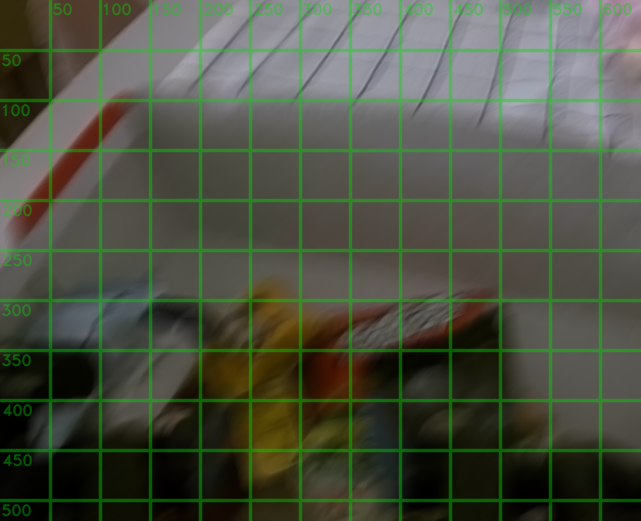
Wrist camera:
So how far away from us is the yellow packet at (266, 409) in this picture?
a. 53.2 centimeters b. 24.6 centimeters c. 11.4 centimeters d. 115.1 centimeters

b.

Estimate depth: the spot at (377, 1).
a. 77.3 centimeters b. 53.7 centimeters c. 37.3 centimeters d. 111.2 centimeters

b.

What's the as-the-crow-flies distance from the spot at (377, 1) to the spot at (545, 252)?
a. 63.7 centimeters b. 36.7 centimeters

b.

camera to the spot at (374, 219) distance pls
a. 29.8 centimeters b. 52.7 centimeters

a.

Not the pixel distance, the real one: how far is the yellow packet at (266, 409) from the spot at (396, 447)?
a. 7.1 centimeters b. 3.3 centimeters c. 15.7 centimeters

c.

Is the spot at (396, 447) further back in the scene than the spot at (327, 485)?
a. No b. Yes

a.

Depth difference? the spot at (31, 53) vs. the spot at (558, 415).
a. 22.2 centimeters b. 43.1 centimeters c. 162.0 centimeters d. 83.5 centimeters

b.

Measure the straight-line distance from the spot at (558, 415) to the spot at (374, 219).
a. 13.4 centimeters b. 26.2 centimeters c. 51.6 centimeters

a.

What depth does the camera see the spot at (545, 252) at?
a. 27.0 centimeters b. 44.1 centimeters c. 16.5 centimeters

a.

